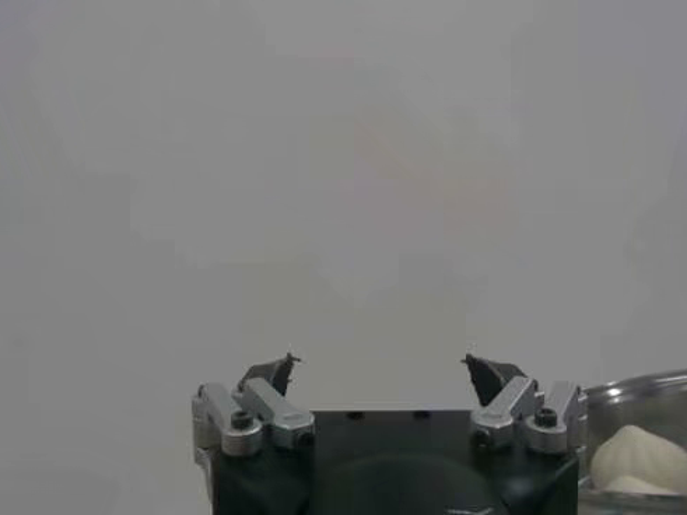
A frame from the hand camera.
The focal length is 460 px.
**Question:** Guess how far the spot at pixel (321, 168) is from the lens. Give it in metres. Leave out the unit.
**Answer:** 0.55

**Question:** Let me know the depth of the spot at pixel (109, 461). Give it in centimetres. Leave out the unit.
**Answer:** 51

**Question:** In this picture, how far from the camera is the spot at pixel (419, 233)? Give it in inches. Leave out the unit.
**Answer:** 22

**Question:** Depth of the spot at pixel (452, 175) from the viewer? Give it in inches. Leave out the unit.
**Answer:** 22

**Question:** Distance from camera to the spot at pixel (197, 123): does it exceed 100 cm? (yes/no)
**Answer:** No.

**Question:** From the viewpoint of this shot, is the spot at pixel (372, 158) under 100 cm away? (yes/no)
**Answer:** Yes.

